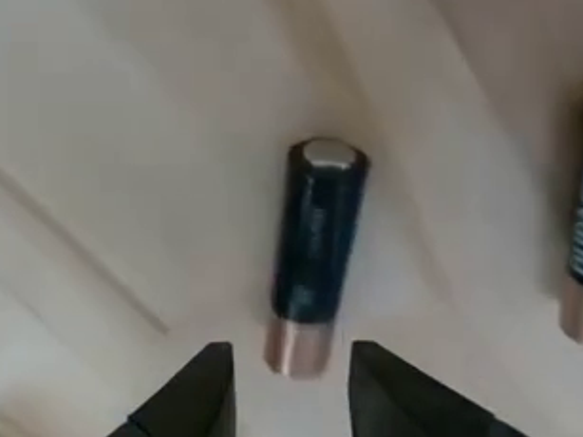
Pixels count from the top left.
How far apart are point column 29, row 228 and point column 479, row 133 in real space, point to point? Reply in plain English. Just about 0.087m.
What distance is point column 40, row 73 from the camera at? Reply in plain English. That's 0.103m.
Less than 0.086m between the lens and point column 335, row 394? nope
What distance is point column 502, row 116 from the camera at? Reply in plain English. I'd estimate 0.109m.
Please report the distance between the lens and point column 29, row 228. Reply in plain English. That's 0.120m.
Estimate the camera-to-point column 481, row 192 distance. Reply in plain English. Approximately 0.117m.
